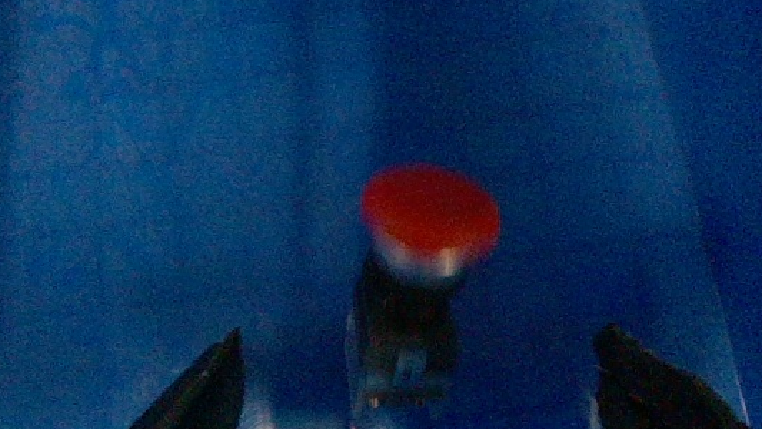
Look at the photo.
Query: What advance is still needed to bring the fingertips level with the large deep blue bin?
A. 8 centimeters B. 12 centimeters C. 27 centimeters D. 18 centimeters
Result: D
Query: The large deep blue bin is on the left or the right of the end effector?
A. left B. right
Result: A
